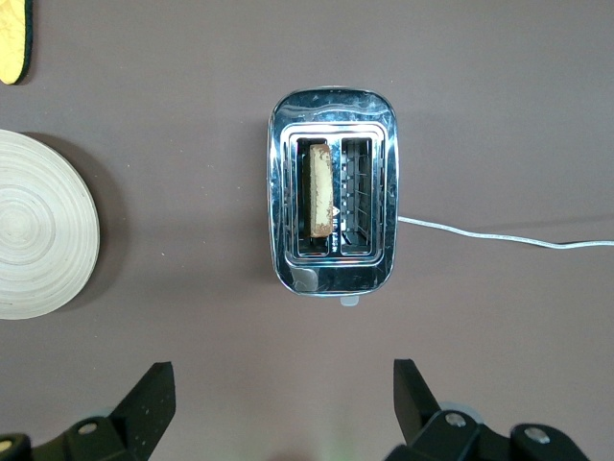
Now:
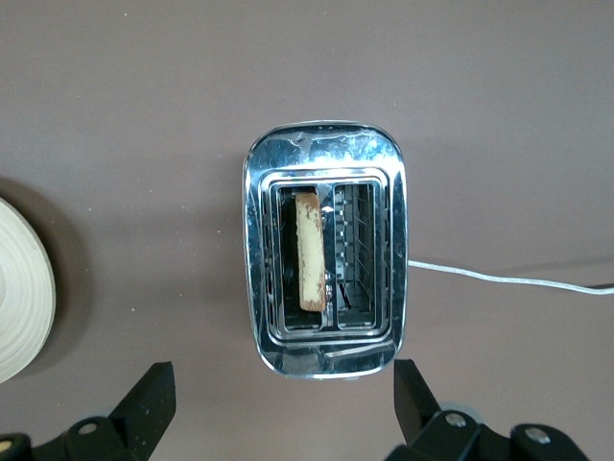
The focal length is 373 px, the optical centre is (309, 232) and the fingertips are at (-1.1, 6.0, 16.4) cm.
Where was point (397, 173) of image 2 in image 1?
[391, 129]
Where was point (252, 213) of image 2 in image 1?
[275, 159]
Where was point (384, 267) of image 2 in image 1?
[379, 206]
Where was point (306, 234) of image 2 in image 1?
[319, 171]
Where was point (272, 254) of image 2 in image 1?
[290, 193]
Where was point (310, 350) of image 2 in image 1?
[318, 271]
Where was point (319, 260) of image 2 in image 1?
[329, 191]
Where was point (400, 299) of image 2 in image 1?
[391, 231]
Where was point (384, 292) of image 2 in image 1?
[378, 226]
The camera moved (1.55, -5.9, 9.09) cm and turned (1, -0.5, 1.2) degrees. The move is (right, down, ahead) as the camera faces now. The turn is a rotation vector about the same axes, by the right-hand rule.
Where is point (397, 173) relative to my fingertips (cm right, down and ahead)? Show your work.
Same point in image 1: (391, 129)
Lens distortion: small
Corrected for the turn = (391, 129) rotated by (-1, 0.5, -1.2) degrees = (392, 134)
Parallax in y = 134 - 173 = -39 px
Pixels from centre = 134 - 232 = -98 px
Depth = (focal length × move down - pixels from centre × move ahead) / parallax = (373 × (-5.9) - (-98) × 9.09) / (-39) = (-2200.7 - (-890.82)) / (-39) = -1309.88 / (-39) = 33.6 cm
Right of the camera = (x - centre x) × depth / focal length = (397 - 309) × 33.6 / 373 = 7.9 cm
Down from the camera = (y - centre y) × depth / focal length = (173 - 232) × 33.6 / 373 = -5.3 cm
From the fingertips = (right, down, depth) - fingertips = (7.9, -5.3, 33.6) - (-1.1, 6.0, 16.4) = (9.0, -11.3, 17.2) cm
Between the fingers? no
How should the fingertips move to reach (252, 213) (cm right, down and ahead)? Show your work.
Same point in image 1: (275, 159)
Lens distortion: small
Corrected for the turn = (275, 159) rotated by (-1, 0.5, -1.2) degrees = (277, 166)
Parallax in y = 166 - 213 = -47 px
Pixels from centre = 166 - 232 = -66 px
Depth = (focal length × move down - pixels from centre × move ahead) / parallax = (373 × (-5.9) - (-66) × 9.09) / (-47) = (-2200.7 - (-599.94)) / (-47) = -1600.76 / (-47) = 34.1 cm
Right of the camera = (x - centre x) × depth / focal length = (252 - 309) × 34.1 / 373 = -5.2 cm
Down from the camera = (y - centre y) × depth / focal length = (213 - 232) × 34.1 / 373 = -1.7 cm
From the fingertips = (right, down, depth) - fingertips = (-5.2, -1.7, 34.1) - (-1.1, 6.0, 16.4) = (-4.1, -7.7, 17.7) cm
Between the fingers? no
